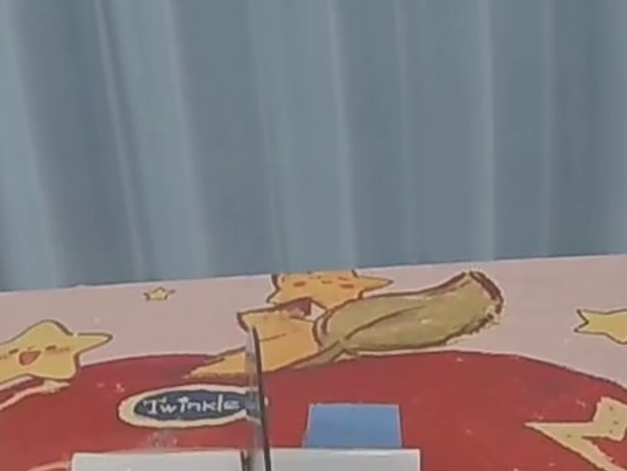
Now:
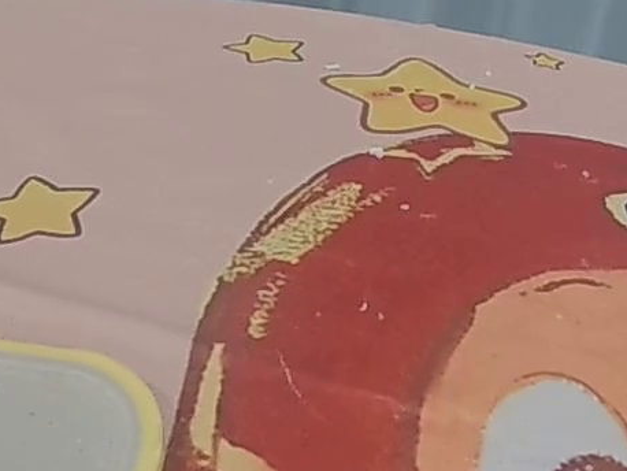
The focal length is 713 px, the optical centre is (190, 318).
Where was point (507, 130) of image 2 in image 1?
[79, 365]
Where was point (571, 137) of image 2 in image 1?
[130, 358]
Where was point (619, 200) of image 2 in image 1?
[133, 400]
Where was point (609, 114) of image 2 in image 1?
[181, 328]
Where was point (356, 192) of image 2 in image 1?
out of view
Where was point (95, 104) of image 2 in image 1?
out of view
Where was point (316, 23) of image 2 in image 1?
out of view
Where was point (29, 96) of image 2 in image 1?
out of view
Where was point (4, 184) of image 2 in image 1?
out of view
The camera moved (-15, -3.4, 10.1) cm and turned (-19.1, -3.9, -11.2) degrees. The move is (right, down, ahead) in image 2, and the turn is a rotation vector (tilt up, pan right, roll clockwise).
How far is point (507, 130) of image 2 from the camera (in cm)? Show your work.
Same point in image 1: (79, 365)
Lens distortion: too large to triangulate
Estimated depth ~ 26.0 cm
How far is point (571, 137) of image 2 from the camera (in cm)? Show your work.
Same point in image 1: (130, 358)
Lens distortion: too large to triangulate
Estimated depth ~ 25.8 cm
